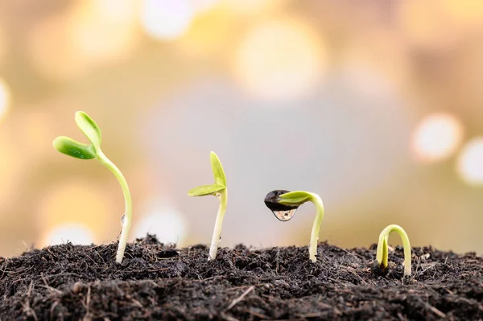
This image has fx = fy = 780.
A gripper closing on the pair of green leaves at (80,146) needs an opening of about 1.4 cm.
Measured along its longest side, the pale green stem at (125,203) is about 3.8 cm.
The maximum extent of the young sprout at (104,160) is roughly 5.1 cm.
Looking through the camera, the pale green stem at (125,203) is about 26.6 cm away.
